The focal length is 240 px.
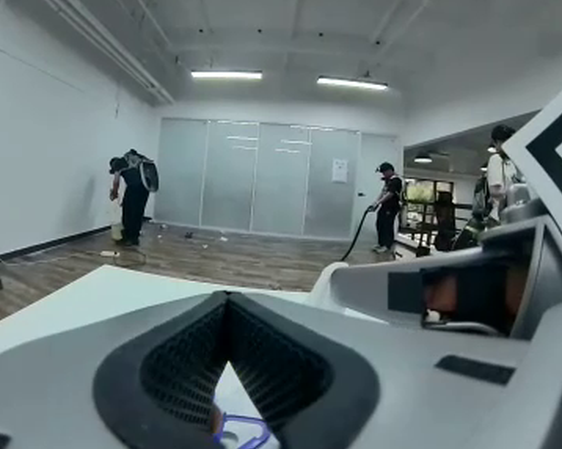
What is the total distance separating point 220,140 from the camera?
4319 millimetres

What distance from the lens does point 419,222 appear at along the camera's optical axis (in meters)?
4.665

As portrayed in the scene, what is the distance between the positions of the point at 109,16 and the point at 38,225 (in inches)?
113.49

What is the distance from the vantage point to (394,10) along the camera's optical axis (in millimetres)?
2467

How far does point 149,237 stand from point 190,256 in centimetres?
95.6

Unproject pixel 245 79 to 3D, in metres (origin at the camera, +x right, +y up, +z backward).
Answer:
(-0.614, 2.934, -4.199)

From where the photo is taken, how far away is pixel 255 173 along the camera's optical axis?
4.486 m

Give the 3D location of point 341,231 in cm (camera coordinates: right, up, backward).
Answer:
(119.2, -15.1, -481.2)

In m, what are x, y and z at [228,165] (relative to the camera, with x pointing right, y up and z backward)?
(-1.000, 1.135, -4.404)

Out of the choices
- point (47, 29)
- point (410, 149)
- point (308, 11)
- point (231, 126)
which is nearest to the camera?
point (47, 29)

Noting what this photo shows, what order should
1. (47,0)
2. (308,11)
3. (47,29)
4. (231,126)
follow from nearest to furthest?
(47,0) → (47,29) → (308,11) → (231,126)

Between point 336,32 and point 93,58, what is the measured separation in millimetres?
3751

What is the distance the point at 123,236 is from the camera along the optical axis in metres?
2.776

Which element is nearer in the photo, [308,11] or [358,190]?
[308,11]

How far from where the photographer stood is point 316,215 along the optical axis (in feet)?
15.515

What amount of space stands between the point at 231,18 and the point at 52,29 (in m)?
2.554

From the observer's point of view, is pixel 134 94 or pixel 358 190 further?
pixel 358 190

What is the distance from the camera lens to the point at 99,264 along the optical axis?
1.987 metres

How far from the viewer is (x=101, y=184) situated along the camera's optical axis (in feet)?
9.105

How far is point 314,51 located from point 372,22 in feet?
3.336

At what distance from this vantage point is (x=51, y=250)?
190.8 centimetres

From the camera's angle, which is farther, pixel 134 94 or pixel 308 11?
pixel 134 94

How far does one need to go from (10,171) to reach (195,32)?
3539mm
